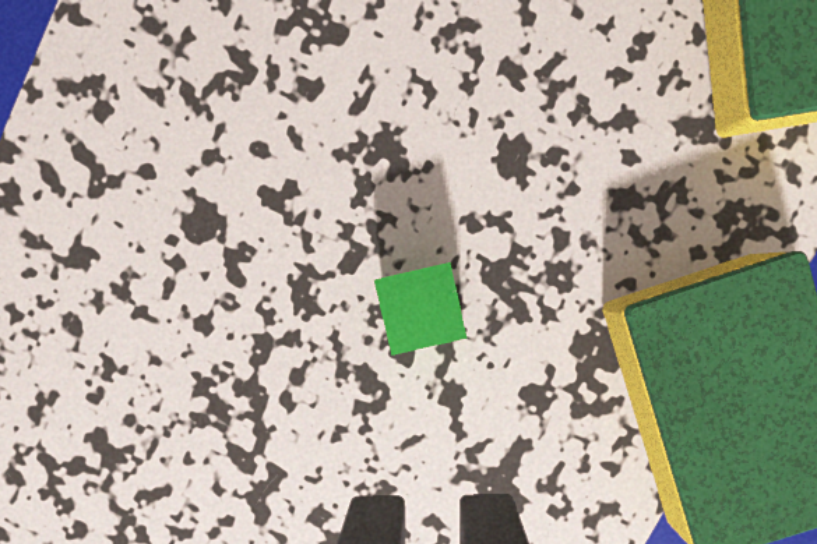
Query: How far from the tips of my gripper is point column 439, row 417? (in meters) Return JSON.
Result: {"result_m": 0.14}
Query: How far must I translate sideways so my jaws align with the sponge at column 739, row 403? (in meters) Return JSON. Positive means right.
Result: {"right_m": 0.12}
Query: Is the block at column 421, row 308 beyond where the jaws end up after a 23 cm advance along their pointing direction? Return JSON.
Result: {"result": false}
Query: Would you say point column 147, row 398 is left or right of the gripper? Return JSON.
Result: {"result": "left"}
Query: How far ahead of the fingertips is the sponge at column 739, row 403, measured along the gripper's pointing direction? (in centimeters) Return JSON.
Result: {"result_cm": 11}
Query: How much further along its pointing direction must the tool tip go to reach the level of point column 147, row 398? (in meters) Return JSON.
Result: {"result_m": 0.14}
